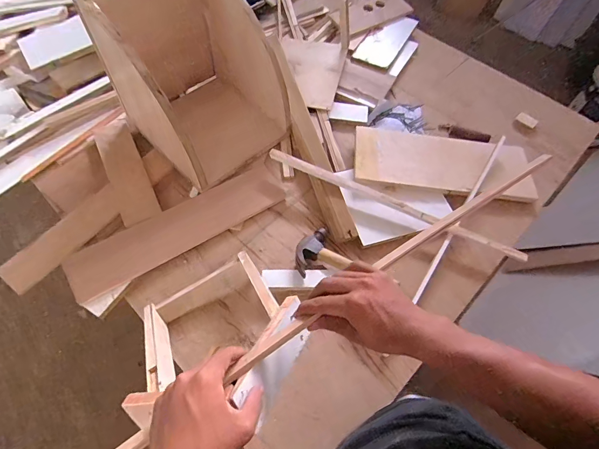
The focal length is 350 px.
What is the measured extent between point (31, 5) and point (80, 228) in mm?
1062

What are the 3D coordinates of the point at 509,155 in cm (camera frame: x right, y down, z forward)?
(51.0, -16.7, 84.9)

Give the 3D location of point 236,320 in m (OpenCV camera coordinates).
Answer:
(-0.124, 0.188, 0.683)

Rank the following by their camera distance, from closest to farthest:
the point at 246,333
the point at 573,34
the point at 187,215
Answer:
the point at 246,333 < the point at 187,215 < the point at 573,34

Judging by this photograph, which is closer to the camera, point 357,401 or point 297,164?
point 357,401

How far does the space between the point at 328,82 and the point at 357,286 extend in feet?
2.52

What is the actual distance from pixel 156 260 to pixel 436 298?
0.61 m

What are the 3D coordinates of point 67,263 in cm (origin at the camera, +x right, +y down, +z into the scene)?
(-46.4, 7.8, 69.9)

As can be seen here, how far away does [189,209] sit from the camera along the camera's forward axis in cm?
81.6

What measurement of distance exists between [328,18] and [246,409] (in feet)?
3.85

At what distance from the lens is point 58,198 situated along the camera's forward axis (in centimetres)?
81.1

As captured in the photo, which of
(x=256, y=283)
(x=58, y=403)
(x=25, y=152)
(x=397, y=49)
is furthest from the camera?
(x=58, y=403)

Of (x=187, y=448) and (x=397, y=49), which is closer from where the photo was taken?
(x=187, y=448)

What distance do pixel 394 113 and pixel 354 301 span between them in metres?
0.73

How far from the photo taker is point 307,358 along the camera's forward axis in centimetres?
64.7

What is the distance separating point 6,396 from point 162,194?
1.16 m

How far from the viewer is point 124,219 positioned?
2.510 feet

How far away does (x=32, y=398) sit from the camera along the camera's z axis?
1.32 metres

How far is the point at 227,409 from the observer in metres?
0.34

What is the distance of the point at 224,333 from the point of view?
67.7 cm

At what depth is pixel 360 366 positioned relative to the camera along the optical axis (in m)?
0.66

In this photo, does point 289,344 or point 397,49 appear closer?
point 289,344

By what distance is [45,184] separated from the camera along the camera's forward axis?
2.774 ft
